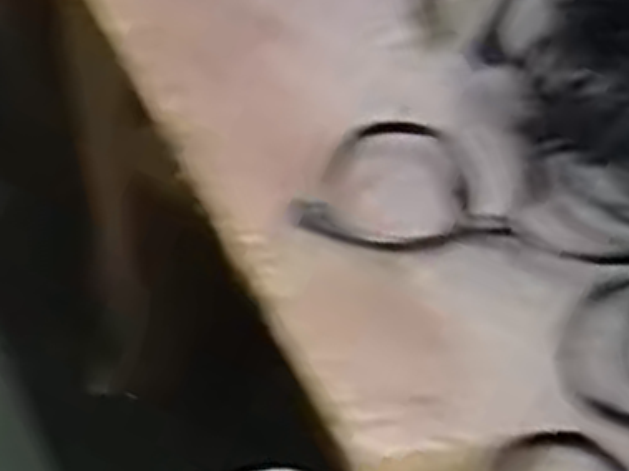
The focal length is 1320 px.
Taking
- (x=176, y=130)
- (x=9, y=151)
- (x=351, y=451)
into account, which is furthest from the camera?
(x=9, y=151)

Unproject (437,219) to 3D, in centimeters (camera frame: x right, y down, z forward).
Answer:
(4.4, -0.6, 48.7)

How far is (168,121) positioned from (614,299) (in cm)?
17.6

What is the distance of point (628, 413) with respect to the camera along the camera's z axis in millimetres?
475

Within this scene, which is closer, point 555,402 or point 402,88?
point 555,402

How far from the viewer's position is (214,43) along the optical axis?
1.725 feet

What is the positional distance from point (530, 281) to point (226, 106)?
13.2cm

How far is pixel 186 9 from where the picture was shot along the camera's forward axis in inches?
20.88

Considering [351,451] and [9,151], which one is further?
[9,151]

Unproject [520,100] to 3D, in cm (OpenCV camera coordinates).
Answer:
(7.8, -5.1, 51.0)

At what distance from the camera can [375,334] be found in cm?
47.8

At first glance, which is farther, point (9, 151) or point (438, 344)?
point (9, 151)

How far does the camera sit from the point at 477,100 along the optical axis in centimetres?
51.6

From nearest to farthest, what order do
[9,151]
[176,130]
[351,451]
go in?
[351,451], [176,130], [9,151]

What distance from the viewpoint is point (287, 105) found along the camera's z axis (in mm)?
516

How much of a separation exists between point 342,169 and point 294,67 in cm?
5.2

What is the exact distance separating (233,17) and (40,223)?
2.585 feet

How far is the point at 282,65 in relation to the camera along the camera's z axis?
52.7 centimetres

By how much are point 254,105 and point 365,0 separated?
0.227ft

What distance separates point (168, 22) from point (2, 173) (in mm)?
810

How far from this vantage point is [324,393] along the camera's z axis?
0.463 metres

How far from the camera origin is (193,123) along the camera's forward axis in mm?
505

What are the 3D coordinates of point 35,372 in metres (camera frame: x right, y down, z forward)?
(-0.268, 0.132, 1.260)
